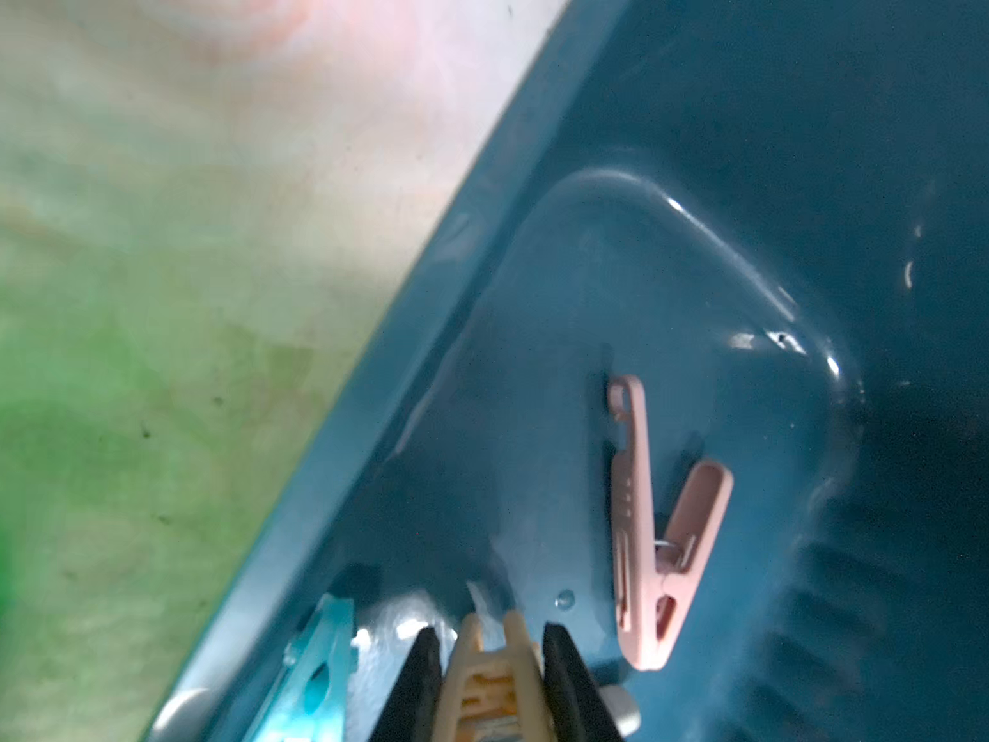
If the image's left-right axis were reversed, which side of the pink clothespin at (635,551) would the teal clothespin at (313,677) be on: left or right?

right

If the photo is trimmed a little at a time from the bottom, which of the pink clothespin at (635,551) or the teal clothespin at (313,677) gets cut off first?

the teal clothespin

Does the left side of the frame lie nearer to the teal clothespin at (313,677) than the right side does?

yes

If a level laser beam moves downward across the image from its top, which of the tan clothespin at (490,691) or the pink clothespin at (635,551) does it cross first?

the pink clothespin

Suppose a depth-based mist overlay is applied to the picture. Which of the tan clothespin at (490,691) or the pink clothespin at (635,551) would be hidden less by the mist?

the tan clothespin

